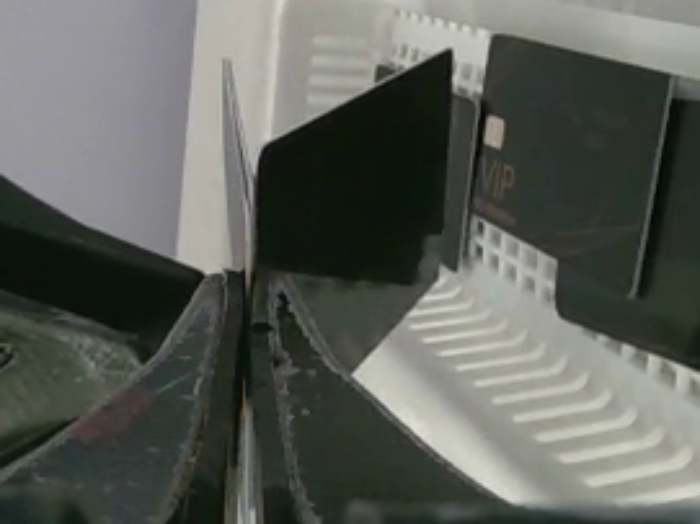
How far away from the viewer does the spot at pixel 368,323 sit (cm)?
18.5

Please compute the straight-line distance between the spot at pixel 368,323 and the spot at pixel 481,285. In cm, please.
12.7

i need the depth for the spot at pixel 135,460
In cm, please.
8.2

